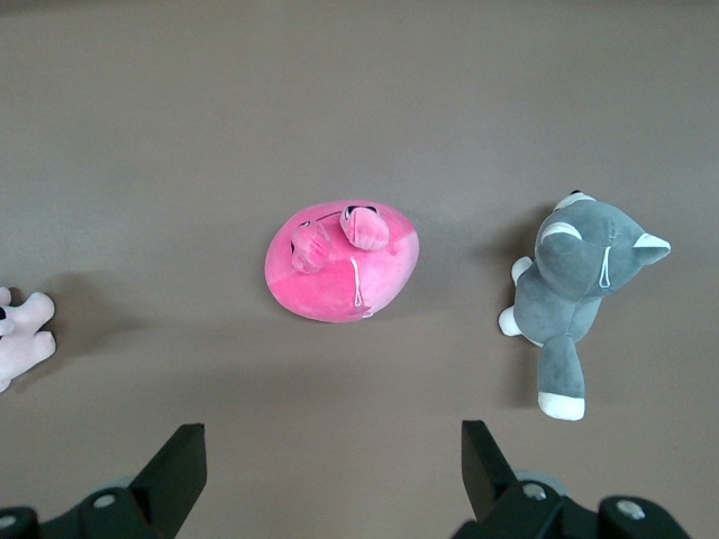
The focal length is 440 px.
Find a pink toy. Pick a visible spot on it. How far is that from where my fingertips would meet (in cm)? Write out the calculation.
Where the fingertips would meet: pixel (333, 429), depth: about 16.4 cm
Pink toy: pixel (340, 258), depth: about 46.0 cm
Forward = object depth - fingertip depth = 46.0 - 16.4 = 29.6 cm
Right of the fingertips: about -1.2 cm
Down from the fingertips: about -7.3 cm
Straight-line distance = sqrt(forward^2 + right^2 + down^2) = sqrt(29.6^2 + (-1.2)^2 + (-7.3)^2) = 30.5 cm
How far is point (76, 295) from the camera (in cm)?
61.2
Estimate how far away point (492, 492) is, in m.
0.114
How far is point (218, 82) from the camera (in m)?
0.605
